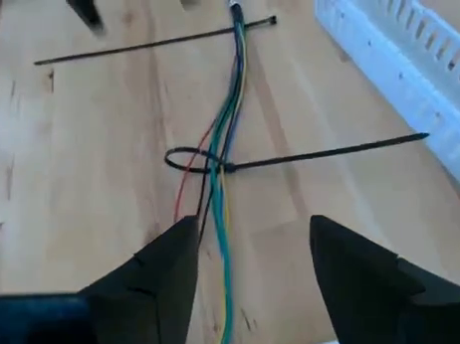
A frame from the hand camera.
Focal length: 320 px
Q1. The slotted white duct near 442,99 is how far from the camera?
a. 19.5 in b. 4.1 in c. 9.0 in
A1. c

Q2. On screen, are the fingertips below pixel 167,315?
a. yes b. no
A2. b

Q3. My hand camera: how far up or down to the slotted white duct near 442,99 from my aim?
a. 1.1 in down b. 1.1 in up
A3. b

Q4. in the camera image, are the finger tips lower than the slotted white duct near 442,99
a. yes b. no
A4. a

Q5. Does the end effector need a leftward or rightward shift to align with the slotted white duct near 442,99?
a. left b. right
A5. b

